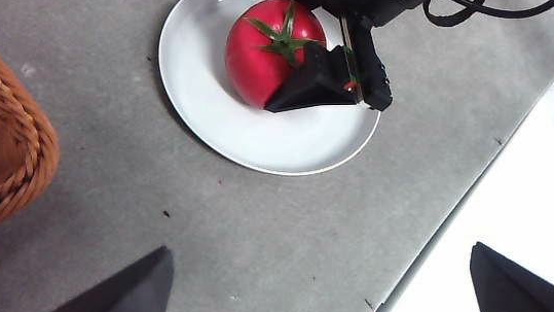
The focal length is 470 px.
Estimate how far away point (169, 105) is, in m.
0.350
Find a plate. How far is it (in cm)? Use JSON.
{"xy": [307, 141], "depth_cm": 37.9}
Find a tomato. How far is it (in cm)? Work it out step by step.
Pixel: (266, 41)
Opposite edges: (232, 82), (304, 8)
Size in pixels = √((304 - 232)² + (82 - 8)²) = 103 px
True size ≈ 7.7 cm
Depth = focal length · true size / size in pixels = 470 · 7.7 / 103 = 35.1 cm
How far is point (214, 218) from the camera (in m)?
0.329
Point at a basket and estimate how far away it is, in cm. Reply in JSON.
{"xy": [22, 138], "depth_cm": 24.7}
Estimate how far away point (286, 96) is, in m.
0.332
